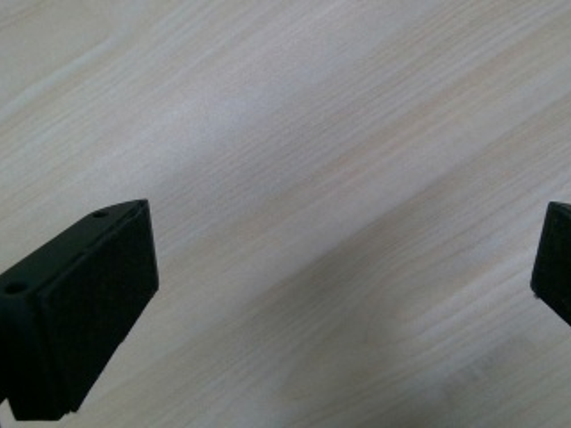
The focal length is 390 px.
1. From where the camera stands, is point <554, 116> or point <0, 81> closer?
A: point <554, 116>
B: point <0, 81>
A
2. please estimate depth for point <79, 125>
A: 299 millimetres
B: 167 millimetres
B
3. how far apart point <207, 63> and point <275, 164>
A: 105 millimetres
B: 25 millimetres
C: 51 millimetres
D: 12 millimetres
C
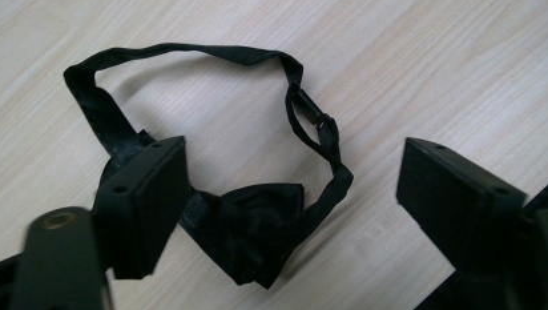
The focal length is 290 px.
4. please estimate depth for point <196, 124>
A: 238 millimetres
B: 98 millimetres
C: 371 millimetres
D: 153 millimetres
D
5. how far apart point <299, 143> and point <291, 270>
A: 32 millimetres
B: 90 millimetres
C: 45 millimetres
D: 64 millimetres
D
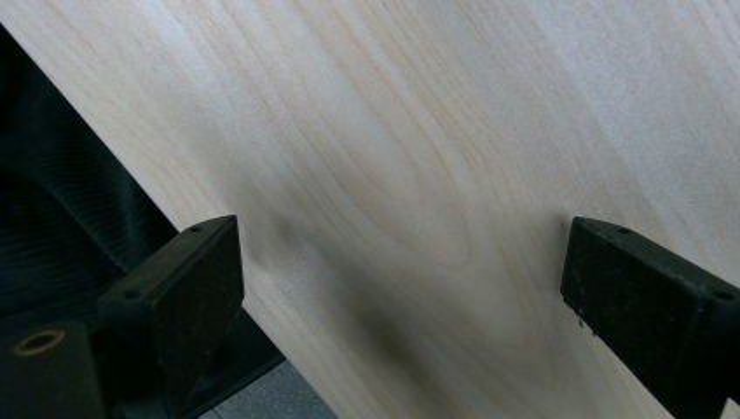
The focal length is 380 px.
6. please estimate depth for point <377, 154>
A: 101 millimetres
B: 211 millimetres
A
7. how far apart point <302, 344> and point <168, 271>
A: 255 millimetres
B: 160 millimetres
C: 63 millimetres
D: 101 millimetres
C
